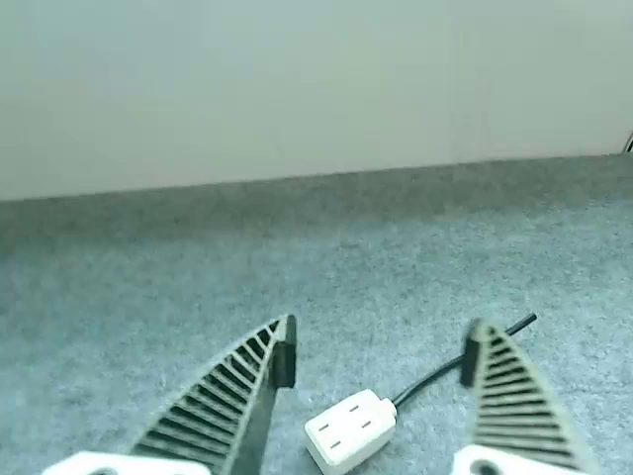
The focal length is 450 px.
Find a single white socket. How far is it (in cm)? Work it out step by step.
Location: (351, 427)
Edges: (313, 456), (392, 404)
Apparent span = √((392 − 313)² + (456 − 404)²) = 95 px
Actual span ≈ 5.1 cm
Distance from the camera = focal length × actual span / apparent span = 450 × 5.1 / 95 = 24.2 cm
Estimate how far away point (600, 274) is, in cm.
36.7
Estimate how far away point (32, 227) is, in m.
0.410
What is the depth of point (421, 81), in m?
0.472
